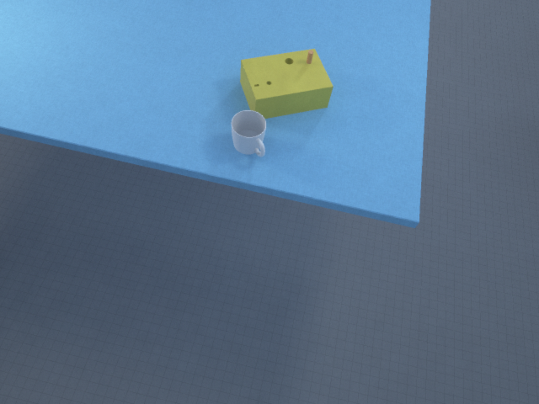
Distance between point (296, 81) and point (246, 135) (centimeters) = 18
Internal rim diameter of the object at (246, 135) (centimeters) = 7
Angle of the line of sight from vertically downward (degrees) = 30
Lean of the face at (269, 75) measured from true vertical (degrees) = 90
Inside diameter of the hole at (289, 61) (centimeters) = 2
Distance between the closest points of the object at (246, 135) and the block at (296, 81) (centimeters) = 3
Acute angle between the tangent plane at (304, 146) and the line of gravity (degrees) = 90
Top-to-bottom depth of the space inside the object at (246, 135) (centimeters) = 6
